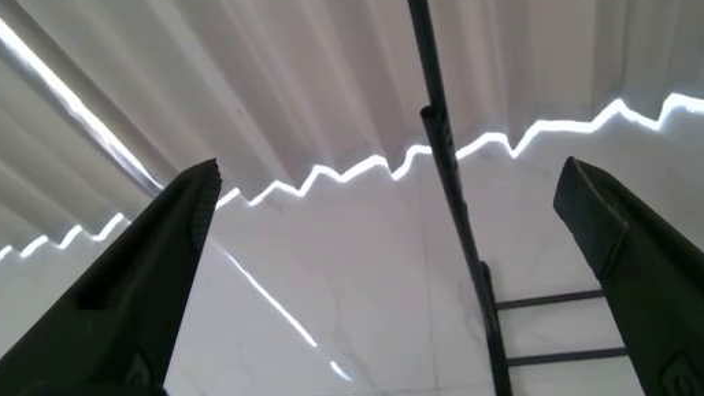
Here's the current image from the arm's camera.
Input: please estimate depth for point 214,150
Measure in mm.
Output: I'd say 1441 mm.
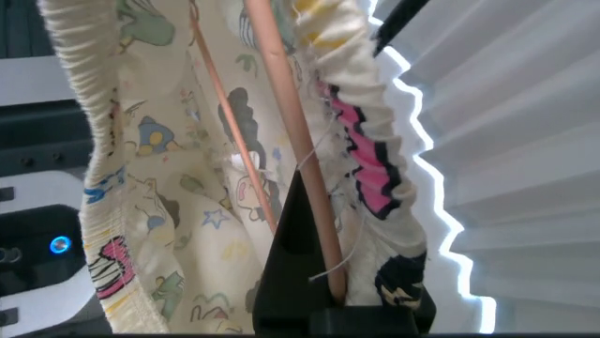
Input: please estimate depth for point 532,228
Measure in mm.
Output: I'd say 1025 mm.
